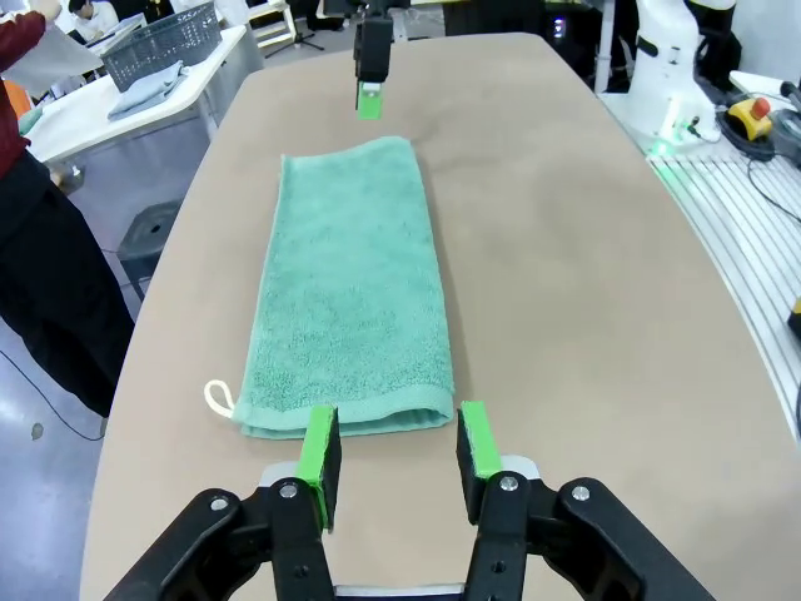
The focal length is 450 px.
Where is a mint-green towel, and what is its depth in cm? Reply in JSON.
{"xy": [348, 334], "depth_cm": 38.2}
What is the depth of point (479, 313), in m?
0.379
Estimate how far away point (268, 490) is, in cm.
10.5
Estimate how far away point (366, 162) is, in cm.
53.6
